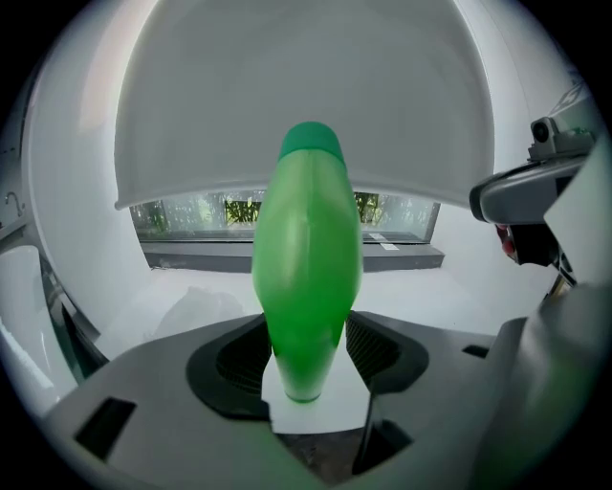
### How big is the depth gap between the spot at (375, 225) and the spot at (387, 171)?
Just about 29 cm.

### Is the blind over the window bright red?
No, the blind over the window is grey.

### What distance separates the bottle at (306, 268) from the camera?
5 cm.

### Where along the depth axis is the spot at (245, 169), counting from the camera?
Somewhere near 15 cm.

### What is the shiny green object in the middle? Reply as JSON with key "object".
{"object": "bottle"}

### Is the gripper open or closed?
Partly open, around an object

